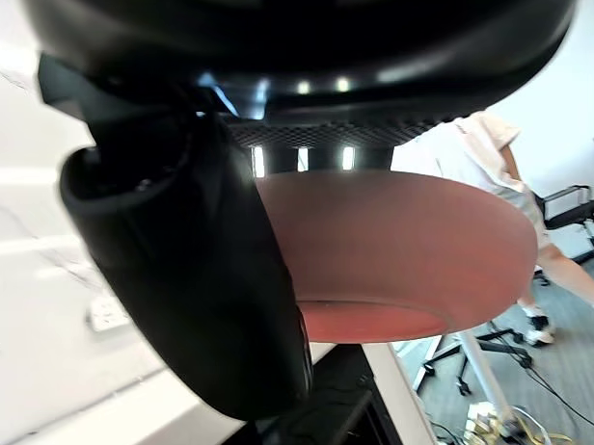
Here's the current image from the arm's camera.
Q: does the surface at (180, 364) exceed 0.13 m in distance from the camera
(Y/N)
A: N
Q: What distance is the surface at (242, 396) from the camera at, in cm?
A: approx. 7.2 cm
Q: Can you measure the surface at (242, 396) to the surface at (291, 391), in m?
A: approx. 0.013 m
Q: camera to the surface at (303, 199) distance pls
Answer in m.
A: approx. 0.087 m
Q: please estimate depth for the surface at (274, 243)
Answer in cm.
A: approx. 6.7 cm
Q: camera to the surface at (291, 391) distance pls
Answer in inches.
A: approx. 3.0 in
